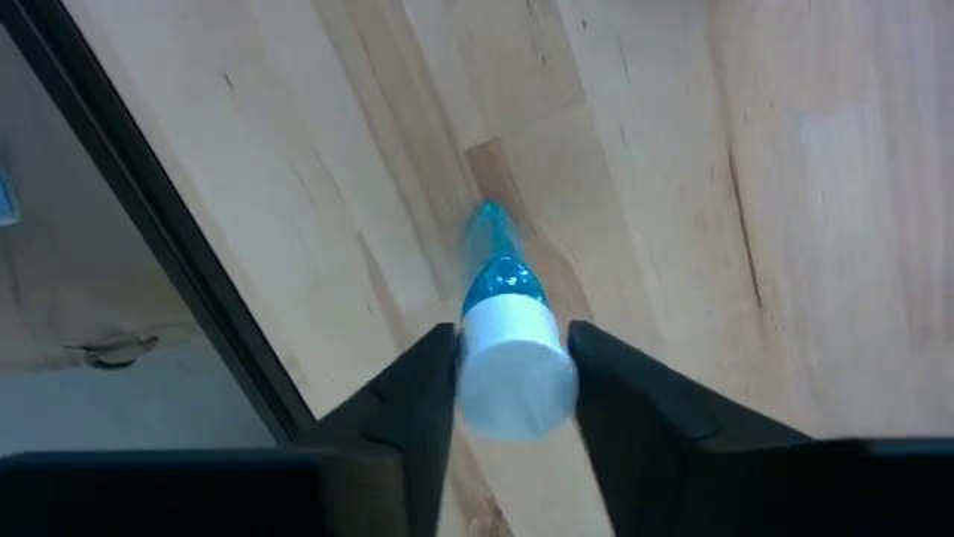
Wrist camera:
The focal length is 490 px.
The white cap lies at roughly 87 mm from the camera.
